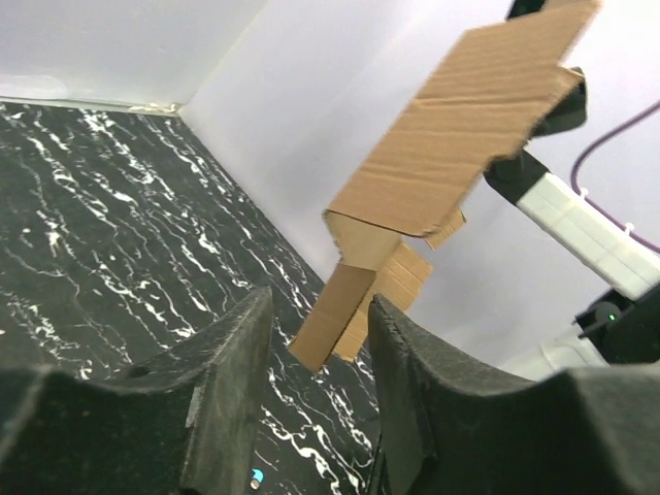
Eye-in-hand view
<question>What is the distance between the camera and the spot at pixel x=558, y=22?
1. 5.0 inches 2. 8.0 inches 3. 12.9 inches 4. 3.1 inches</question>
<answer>1</answer>
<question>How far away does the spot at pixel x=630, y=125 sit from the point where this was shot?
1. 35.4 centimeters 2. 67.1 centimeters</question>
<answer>2</answer>
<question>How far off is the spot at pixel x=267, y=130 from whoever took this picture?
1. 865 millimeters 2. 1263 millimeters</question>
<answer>1</answer>
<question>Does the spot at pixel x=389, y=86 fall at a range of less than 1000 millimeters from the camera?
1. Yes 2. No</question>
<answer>1</answer>
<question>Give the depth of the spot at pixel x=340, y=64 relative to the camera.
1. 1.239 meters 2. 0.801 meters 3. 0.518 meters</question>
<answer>2</answer>
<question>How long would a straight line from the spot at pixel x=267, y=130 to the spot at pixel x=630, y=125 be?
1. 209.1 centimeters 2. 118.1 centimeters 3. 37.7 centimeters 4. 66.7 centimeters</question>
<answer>4</answer>
